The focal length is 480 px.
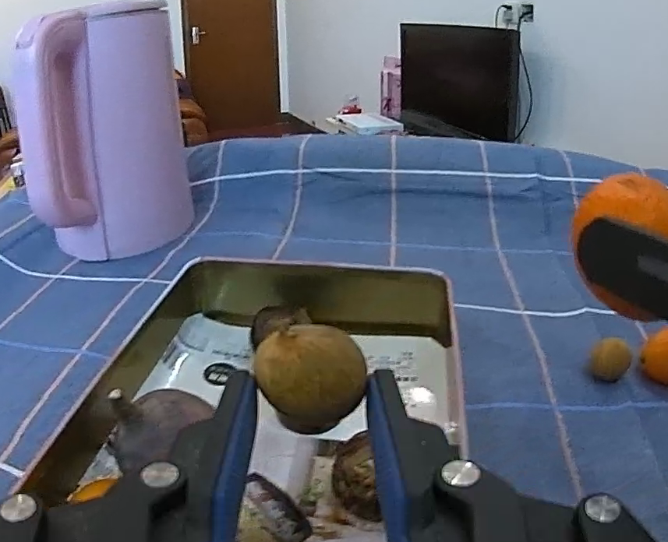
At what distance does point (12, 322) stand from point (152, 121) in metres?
0.19

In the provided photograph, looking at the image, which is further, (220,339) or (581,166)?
(581,166)

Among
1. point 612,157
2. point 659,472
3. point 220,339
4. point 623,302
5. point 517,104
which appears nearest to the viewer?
point 623,302

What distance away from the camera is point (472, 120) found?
1.72m

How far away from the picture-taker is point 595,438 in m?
0.20

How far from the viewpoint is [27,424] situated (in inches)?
7.91

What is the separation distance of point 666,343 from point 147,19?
1.394 ft

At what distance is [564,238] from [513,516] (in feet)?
1.23

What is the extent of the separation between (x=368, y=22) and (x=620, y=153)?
186.2 cm

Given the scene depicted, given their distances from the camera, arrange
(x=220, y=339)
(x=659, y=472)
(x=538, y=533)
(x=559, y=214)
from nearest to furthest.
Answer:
(x=538, y=533) < (x=659, y=472) < (x=220, y=339) < (x=559, y=214)

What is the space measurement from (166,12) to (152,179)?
147 millimetres

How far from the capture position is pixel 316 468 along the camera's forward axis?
0.640 ft

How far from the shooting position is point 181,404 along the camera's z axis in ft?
0.55

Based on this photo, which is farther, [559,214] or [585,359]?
[559,214]

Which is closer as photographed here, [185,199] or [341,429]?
[341,429]

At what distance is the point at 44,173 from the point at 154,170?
0.11 metres

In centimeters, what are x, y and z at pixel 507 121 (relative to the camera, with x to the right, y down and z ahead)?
(61.7, -52.1, 154.5)

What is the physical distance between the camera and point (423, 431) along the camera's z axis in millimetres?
93

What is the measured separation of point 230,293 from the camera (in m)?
0.28

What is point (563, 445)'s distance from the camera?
0.654ft

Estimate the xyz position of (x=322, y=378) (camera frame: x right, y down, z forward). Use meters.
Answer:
(-0.003, 0.026, 0.112)

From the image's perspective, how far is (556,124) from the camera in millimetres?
1503

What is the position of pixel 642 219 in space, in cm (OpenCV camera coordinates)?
(8.3, -1.3, 10.8)
